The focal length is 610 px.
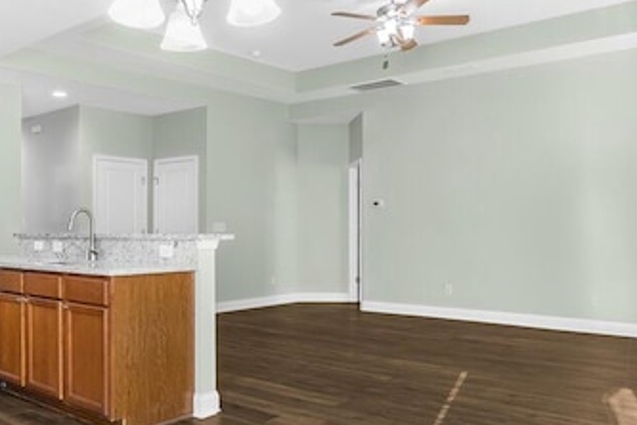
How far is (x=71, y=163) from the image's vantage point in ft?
26.5

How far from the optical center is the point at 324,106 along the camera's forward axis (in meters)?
8.63

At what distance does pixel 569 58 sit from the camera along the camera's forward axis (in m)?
6.88

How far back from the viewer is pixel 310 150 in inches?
367

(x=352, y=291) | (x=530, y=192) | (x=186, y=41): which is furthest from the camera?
(x=352, y=291)

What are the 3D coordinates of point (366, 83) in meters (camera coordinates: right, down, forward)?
(0.54, -1.56, 7.65)

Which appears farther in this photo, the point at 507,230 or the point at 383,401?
the point at 507,230

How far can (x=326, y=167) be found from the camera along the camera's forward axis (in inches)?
366

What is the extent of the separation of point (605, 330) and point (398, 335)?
83.0 inches

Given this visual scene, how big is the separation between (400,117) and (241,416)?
531cm

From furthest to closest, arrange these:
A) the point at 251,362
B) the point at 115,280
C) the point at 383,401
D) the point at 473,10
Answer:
the point at 473,10 → the point at 251,362 → the point at 383,401 → the point at 115,280

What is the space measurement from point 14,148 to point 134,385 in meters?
3.93

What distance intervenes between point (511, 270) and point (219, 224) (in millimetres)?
3543

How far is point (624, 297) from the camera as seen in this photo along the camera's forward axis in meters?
6.58

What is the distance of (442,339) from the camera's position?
619cm

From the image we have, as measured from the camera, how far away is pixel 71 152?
8.06m

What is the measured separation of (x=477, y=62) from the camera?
22.5 ft

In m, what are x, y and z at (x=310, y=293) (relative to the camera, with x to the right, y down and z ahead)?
(-0.15, 1.21, 9.12)

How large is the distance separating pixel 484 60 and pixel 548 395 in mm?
3812

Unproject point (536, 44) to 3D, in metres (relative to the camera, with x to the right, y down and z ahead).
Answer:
(2.11, -1.64, 6.44)

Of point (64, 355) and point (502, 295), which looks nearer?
point (64, 355)

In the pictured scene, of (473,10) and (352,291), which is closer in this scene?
(473,10)

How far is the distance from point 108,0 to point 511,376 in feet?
13.2
